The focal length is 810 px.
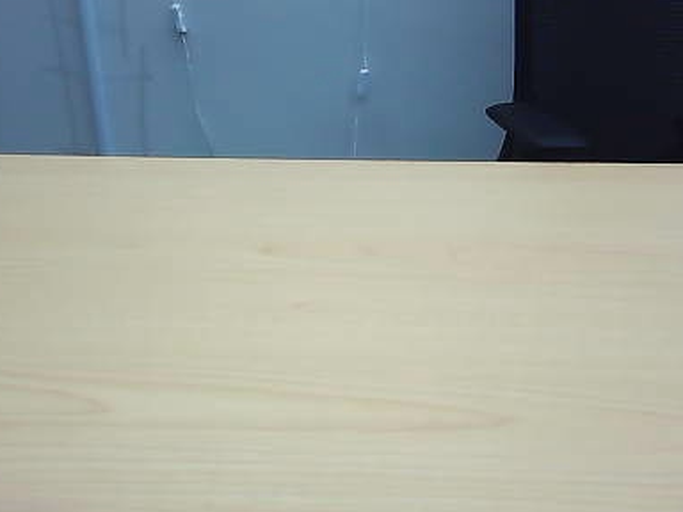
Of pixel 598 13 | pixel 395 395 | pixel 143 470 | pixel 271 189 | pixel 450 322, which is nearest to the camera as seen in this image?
pixel 143 470

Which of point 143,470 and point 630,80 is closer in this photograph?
point 143,470

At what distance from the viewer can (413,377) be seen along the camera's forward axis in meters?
0.413

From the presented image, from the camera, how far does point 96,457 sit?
354 mm

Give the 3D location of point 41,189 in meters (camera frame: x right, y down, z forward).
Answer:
(-0.242, -0.054, 0.653)

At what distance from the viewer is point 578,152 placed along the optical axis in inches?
46.31

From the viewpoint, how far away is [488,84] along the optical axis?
5.991ft

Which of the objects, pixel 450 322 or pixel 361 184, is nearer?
pixel 450 322

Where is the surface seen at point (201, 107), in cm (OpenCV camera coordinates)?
(-32.3, -34.3, 188.5)

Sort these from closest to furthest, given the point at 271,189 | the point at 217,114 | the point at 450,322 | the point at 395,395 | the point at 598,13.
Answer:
the point at 395,395
the point at 450,322
the point at 271,189
the point at 598,13
the point at 217,114

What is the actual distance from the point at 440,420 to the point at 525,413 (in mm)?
42

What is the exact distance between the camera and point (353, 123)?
187.6 centimetres

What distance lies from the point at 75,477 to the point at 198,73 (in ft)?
5.277

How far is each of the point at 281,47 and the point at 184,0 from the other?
0.233 m

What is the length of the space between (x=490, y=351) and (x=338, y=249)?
0.152m

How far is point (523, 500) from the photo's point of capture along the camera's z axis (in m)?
0.331

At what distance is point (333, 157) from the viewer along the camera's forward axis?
75.25 inches

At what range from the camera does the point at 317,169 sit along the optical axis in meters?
0.698

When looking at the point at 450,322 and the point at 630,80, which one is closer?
the point at 450,322

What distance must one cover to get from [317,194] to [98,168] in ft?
0.661

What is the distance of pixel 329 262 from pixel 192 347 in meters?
0.129

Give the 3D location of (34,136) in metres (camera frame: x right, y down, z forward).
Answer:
(-0.729, -0.284, 1.928)

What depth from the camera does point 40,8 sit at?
71.13 inches
